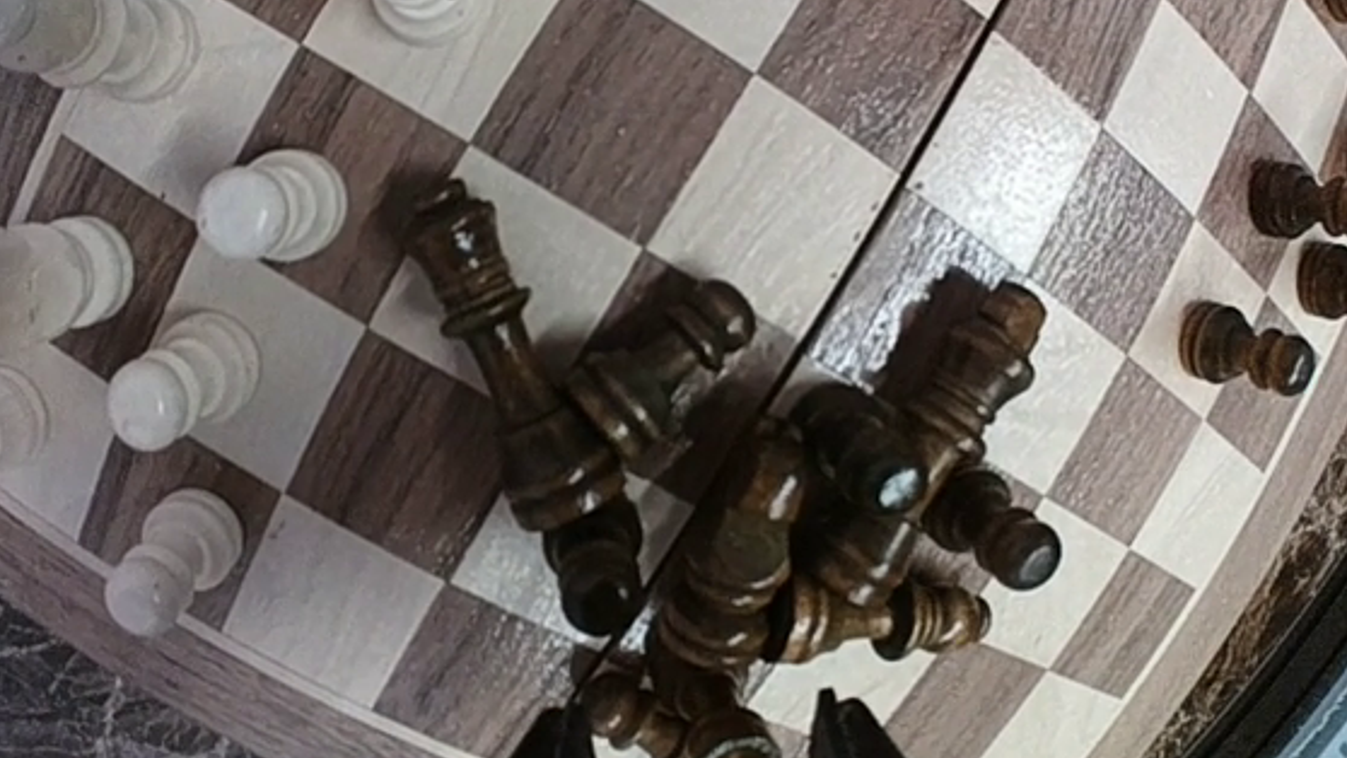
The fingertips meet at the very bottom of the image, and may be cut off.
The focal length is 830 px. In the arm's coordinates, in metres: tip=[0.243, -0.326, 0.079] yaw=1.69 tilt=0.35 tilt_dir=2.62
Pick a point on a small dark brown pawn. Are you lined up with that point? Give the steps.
Small dark brown pawn: at (1287, 201)
Where the gripper would land: (665, 633)
Offset right in the image ≈ 0.126 m
Offset up in the image ≈ 0.063 m
Image right, in the arm's axes = (cos(yaw), sin(yaw)) = (cos(1.69), sin(1.69)) = (-0.119, 0.993)
Image up, in the arm's axes = (-sin(yaw), cos(yaw)) = (-0.993, -0.119)
Move = offset right · image right + offset up · image up = 0.126 · (-0.119, 0.993) + 0.063 · (-0.993, -0.119) = (-0.078, 0.118) m
Target = tip + move = (0.243, -0.326) + (-0.078, 0.118) = (0.165, -0.208) m
Length of the move = √((-0.078)² + 0.118²) = 0.141 m
Lined up (within 0.02 m)? 0.141 ≥ 0.02, so no
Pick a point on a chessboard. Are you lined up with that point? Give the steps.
Chessboard: at (901, 13)
Where the gripper would land: (665, 633)
Offset right in the image ≈ 0.042 m
Offset up in the image ≈ 0.093 m
Image right, in the arm's axes = (cos(yaw), sin(yaw)) = (cos(1.69), sin(1.69)) = (-0.119, 0.993)
Image up, in the arm's axes = (-sin(yaw), cos(yaw)) = (-0.993, -0.119)
Move = offset right · image right + offset up · image up = 0.042 · (-0.119, 0.993) + 0.093 · (-0.993, -0.119) = (-0.097, 0.031) m
Target = tip + move = (0.243, -0.326) + (-0.097, 0.031) = (0.146, -0.295) m
Length of the move = √((-0.097)² + 0.031²) = 0.102 m
Lined up (within 0.02 m)? 0.102 ≥ 0.02, so no
